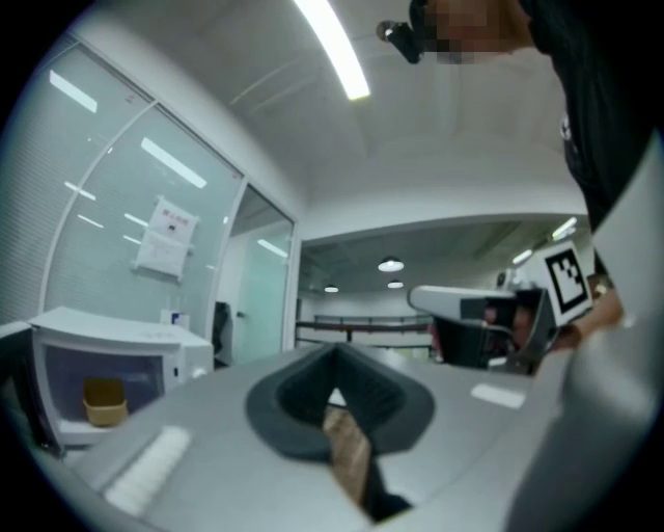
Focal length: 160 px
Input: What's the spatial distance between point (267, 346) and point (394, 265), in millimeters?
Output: It comes to 2927 millimeters.
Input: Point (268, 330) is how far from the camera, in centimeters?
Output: That's 176.2 centimeters.
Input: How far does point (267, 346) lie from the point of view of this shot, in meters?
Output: About 1.701 meters from the camera.
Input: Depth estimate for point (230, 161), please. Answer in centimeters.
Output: It's about 114.9 centimeters away.
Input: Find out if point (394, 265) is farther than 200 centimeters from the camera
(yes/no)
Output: yes
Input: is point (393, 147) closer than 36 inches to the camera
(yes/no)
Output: no
